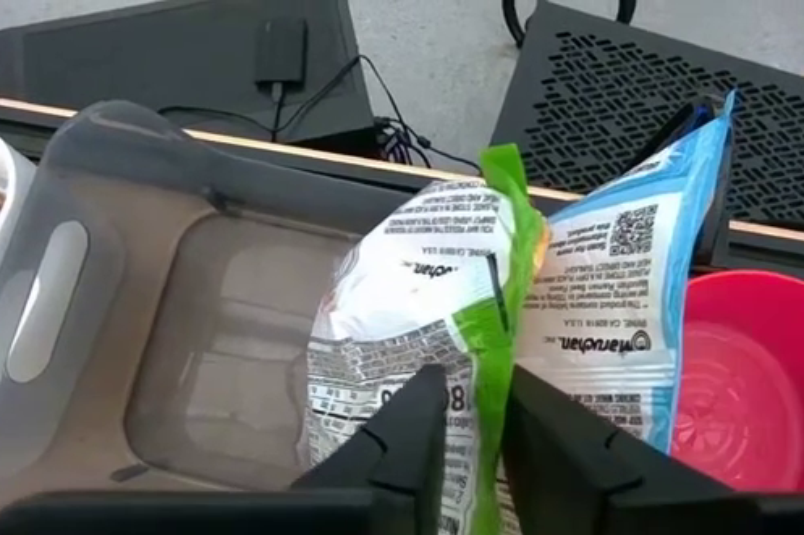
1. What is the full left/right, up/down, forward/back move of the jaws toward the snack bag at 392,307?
left by 17 millimeters, up by 9 millimeters, forward by 20 millimeters
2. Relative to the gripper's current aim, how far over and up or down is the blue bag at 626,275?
right by 37 millimeters, up by 18 millimeters
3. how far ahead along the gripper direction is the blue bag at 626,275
16 millimeters
